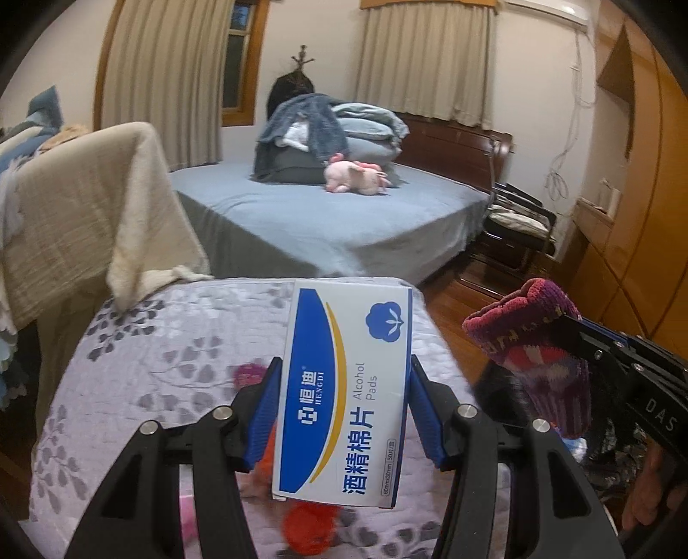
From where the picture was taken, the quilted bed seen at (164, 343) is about 30.0cm away.
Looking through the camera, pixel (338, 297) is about 11.8cm away.
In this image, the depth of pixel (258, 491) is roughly 16.8cm.
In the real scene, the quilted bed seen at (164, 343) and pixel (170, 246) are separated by 26.2cm, point to point.
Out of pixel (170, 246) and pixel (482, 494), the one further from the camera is pixel (170, 246).
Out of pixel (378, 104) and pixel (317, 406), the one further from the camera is pixel (378, 104).
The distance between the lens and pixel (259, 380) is 25.2cm.
